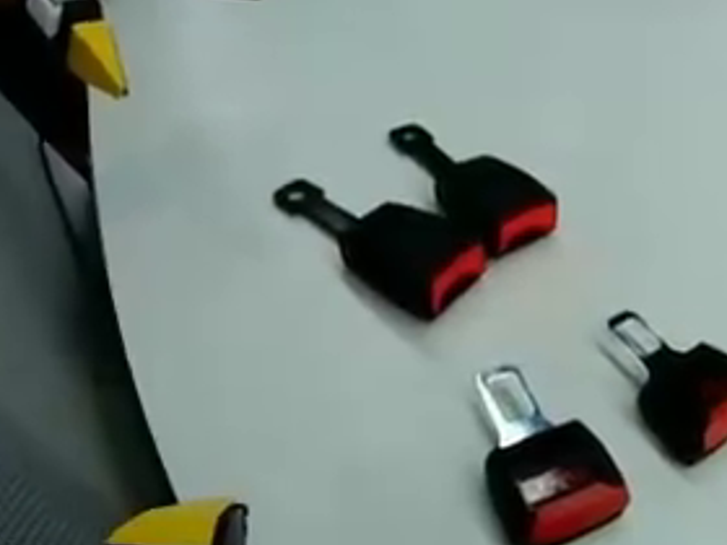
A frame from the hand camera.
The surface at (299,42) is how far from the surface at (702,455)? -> Approximately 56.2 cm
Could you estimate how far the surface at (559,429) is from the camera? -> Approximately 22.3 cm
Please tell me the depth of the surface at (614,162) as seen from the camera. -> Approximately 38.7 cm
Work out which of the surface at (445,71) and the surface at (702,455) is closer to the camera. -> The surface at (702,455)
